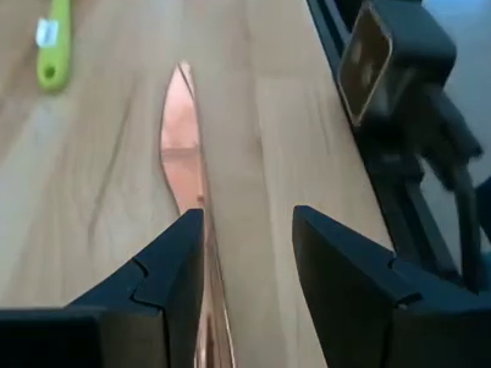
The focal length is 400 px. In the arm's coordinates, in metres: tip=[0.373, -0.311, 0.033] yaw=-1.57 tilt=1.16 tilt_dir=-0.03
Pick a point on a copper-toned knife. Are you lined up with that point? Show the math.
Copper-toned knife: at (182, 153)
Where the gripper would land if it went straight down: (232, 285)
Error right in the picture ~ -0.020 m
Error up in the picture ~ 0.062 m
Picture right, in the arm's axes = (cos(yaw), sin(yaw)) = (cos(-1.57), sin(-1.57)) = (0.001, -1.000)
Picture up, in the arm's axes = (-sin(yaw), cos(yaw)) = (1.000, 0.001)
Move = error right * picture right + error up * picture up = -0.020 * (0.001, -1.000) + 0.062 * (1.000, 0.001) = (0.062, 0.020) m
New position = tip + move = (0.373, -0.311) + (0.062, 0.020) = (0.435, -0.291) m
Distance to move = sqrt(0.062**2 + 0.020**2) = 0.065 m
Lined up (within 0.02 m)? 0.065 >= 0.02, so no
